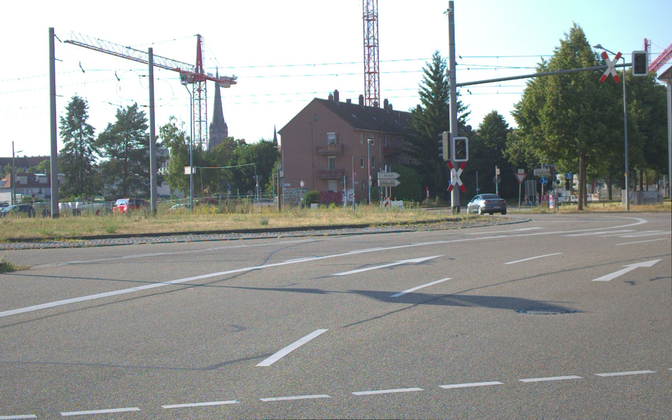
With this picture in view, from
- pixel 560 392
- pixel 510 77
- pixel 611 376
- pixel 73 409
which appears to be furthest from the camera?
pixel 510 77

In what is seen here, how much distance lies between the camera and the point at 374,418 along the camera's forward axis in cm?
798

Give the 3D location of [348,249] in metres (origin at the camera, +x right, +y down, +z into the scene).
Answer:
(0.32, 0.96, 26.76)

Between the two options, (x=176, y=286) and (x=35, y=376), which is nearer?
(x=35, y=376)

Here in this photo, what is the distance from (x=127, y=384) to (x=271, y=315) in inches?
198

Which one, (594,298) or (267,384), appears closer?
(267,384)

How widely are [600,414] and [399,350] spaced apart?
3.36m

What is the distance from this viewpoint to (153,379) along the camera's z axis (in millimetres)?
9587

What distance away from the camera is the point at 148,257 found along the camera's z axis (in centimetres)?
2473

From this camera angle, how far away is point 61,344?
11.7m

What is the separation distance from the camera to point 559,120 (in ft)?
253

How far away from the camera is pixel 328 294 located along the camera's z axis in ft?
55.2

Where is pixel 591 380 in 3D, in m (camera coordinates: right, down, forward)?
(2.04, 1.38, 9.49)

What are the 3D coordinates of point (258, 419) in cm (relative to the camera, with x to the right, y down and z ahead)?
(-50, 139, 787)

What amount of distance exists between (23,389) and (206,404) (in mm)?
1614

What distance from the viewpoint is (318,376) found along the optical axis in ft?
32.2

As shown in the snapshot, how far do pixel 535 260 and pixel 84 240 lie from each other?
12.9 meters

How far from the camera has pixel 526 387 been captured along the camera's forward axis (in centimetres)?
913

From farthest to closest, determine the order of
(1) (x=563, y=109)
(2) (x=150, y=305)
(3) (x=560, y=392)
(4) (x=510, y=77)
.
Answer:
(1) (x=563, y=109)
(4) (x=510, y=77)
(2) (x=150, y=305)
(3) (x=560, y=392)

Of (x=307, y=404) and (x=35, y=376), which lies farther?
(x=35, y=376)

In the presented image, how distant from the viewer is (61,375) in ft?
32.2

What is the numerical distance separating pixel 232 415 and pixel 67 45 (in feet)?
156

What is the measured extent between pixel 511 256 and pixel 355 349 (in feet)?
42.8
